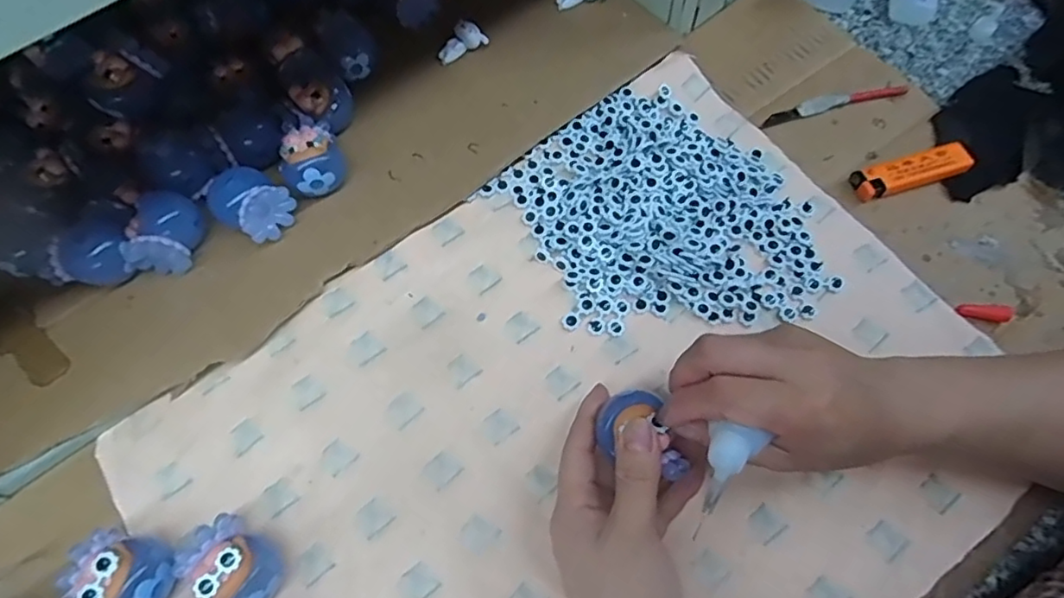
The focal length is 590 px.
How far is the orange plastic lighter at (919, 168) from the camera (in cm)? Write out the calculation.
Edges: (853, 189), (971, 155)
Actual span across the view ≈ 8.8 cm
Apparent span = √((971 - 853)² + (189 - 155)²) = 123 px
Depth = focal length · actual span / apparent span = 590 · 8.8 / 123 = 42.2 cm
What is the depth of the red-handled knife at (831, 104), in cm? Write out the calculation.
Edges: (761, 124), (908, 87)
Actual span across the view ≈ 11.7 cm
Apparent span = √((908 - 761)² + (124 - 87)²) = 152 px
Depth = focal length · actual span / apparent span = 590 · 11.7 / 152 = 45.4 cm
